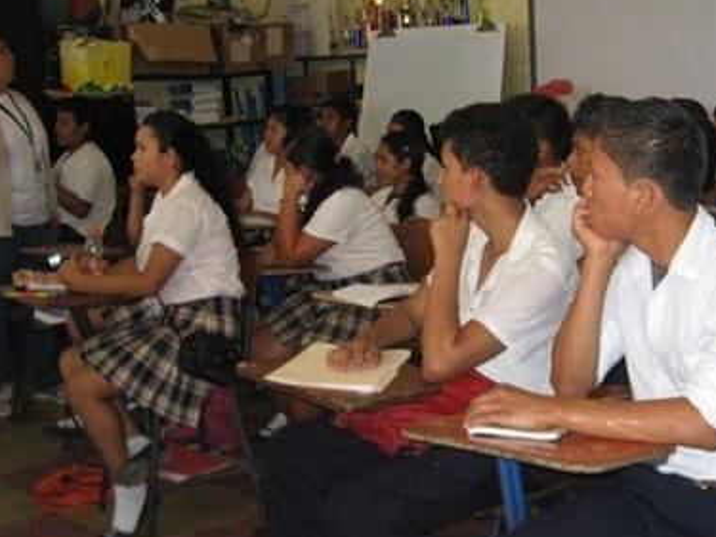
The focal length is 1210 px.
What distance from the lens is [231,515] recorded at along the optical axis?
3.93 m

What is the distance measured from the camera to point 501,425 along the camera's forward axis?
205cm

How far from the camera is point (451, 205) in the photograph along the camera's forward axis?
2.78 meters

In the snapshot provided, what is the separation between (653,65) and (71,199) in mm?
3097

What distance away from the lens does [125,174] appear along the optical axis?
24.1 feet

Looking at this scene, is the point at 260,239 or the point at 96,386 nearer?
the point at 96,386

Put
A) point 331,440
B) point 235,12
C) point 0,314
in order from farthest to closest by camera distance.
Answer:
point 235,12 > point 0,314 > point 331,440

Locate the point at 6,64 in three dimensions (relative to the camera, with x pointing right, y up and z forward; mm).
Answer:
(-1526, 888, 5328)

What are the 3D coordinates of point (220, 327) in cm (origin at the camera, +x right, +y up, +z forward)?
(-43, -18, 378)

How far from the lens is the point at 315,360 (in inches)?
109

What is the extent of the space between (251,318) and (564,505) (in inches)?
81.4

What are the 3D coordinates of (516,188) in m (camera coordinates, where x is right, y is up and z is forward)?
(0.36, 0.18, 2.77)

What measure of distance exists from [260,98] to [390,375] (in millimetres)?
5896

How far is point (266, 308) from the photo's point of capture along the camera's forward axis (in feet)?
17.7

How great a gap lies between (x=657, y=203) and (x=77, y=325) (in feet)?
8.38

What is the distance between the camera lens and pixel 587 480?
2574 mm

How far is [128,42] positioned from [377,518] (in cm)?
535

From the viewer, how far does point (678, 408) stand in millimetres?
1946

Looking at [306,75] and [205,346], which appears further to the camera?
[306,75]

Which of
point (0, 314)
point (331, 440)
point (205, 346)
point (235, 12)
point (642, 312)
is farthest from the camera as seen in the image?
point (235, 12)

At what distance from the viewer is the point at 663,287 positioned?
6.94ft

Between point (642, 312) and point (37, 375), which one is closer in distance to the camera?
point (642, 312)

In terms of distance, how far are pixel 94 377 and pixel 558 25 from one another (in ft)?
13.2
